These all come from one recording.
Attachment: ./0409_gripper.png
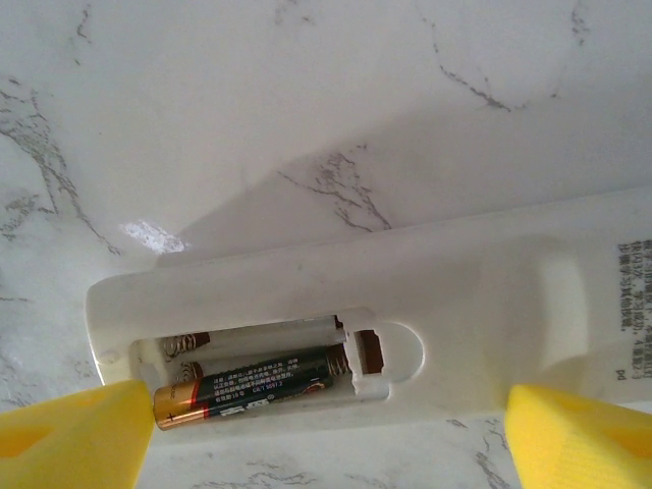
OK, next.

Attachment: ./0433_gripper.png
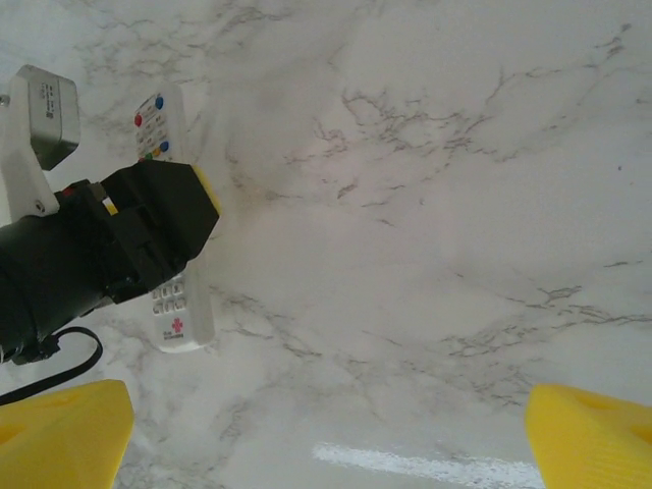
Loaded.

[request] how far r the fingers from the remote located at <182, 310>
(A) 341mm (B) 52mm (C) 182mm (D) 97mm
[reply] C
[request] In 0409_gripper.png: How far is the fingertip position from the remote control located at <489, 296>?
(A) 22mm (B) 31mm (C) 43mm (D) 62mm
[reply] C
